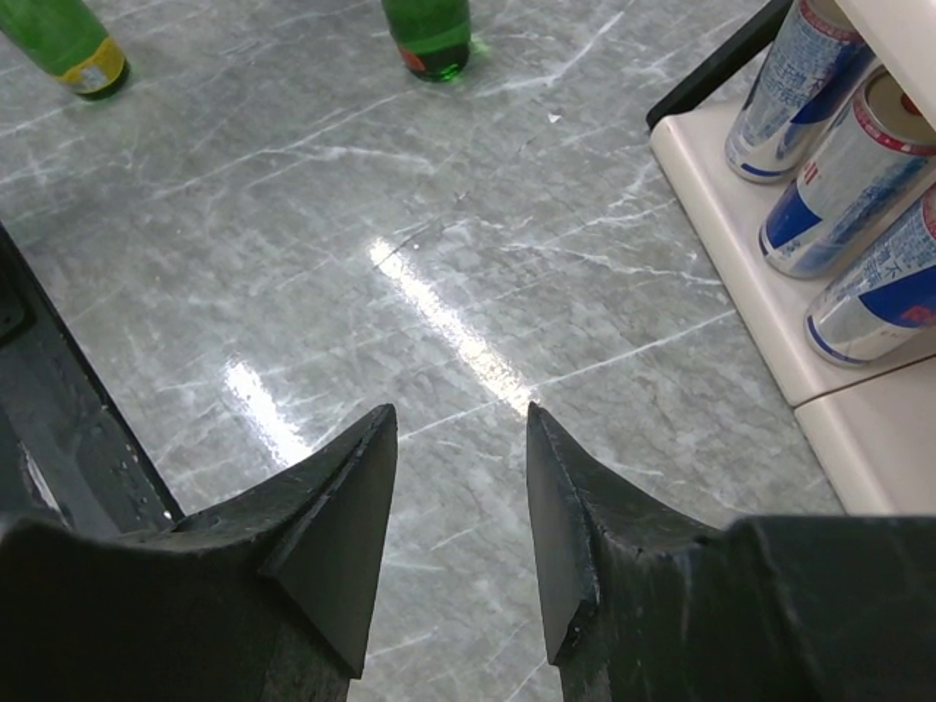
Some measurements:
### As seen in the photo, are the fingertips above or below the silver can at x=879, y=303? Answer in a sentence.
In the photo, the fingertips are below the silver can at x=879, y=303.

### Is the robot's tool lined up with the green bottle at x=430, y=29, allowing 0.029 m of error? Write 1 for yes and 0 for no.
0

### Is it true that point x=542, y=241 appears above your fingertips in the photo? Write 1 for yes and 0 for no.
1.

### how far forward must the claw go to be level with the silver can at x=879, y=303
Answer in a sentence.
The fingertips would come level with the silver can at x=879, y=303 after a forward move of 0.128 m.

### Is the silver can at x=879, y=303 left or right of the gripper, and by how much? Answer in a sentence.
The left/right displacement of the silver can at x=879, y=303 relative to the tool tip is 0.213 m right.

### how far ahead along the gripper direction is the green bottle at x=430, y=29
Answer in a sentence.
The gripper's remaining advance to be level with the green bottle at x=430, y=29 is 0.402 m.

